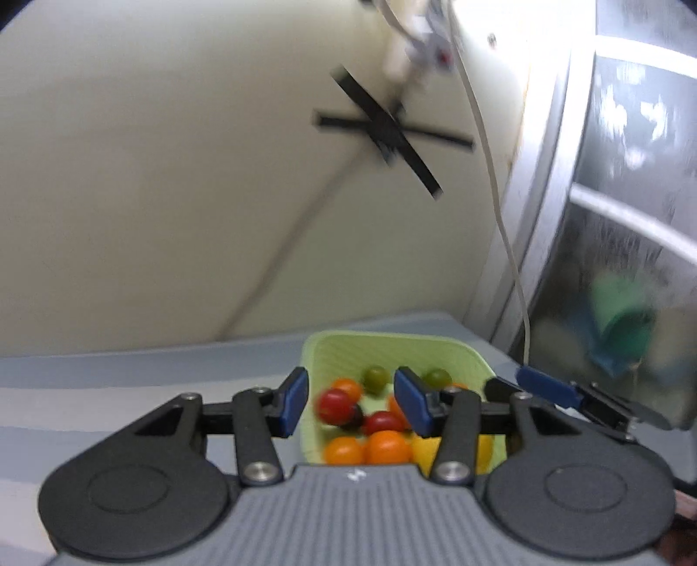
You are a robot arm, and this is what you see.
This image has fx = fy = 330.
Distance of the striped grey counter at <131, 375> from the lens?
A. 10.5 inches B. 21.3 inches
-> A. 10.5 inches
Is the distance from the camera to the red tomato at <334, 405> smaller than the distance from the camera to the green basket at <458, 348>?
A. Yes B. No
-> A. Yes
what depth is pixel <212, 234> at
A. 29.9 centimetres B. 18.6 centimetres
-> A. 29.9 centimetres
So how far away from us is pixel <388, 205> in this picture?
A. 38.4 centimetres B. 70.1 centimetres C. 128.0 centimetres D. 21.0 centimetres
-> A. 38.4 centimetres
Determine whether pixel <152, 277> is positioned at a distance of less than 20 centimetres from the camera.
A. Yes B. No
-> B. No
